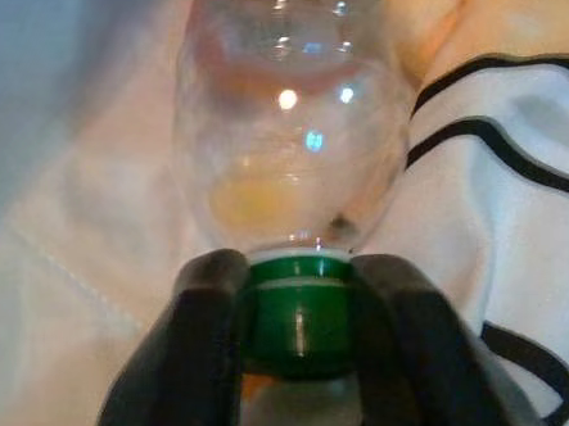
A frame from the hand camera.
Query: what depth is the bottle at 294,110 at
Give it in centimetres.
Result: 12.1
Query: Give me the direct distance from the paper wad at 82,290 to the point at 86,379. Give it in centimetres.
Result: no paper wad in view
